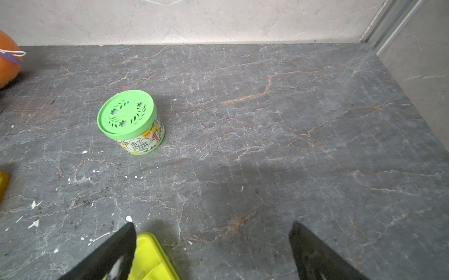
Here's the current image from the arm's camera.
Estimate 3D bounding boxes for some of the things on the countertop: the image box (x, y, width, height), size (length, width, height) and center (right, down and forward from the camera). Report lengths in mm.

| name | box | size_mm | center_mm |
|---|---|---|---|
| green lidded air freshener | [97, 90, 68, 65] | [69, 66, 52] | [-120, -18, 211] |

